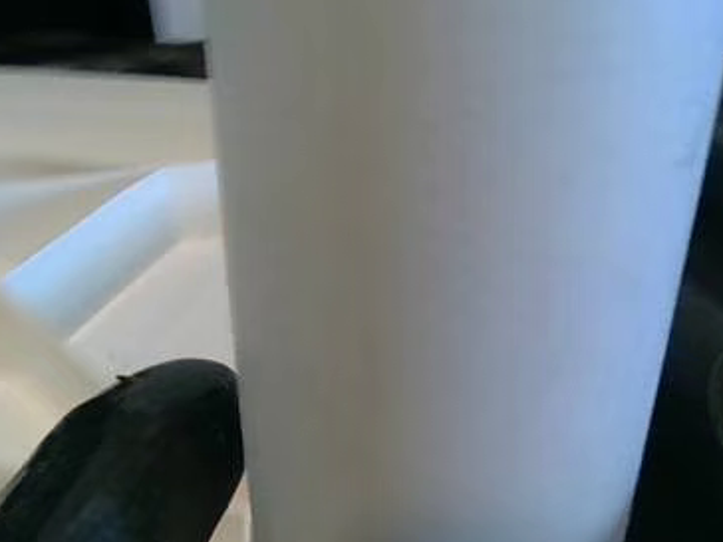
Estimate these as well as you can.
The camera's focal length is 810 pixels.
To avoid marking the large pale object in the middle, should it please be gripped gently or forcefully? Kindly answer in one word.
Gently
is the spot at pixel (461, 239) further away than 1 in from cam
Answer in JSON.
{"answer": true}
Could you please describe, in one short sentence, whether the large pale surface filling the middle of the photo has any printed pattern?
It has no printed pattern and looks plain, with only soft shading across it.
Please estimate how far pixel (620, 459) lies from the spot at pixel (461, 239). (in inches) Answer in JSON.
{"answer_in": 1}
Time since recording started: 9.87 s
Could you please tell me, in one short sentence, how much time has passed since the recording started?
9.87 s have passed since the recording started.
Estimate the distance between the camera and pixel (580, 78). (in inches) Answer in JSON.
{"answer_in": 2}
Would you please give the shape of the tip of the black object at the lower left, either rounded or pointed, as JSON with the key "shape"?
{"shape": "rounded"}
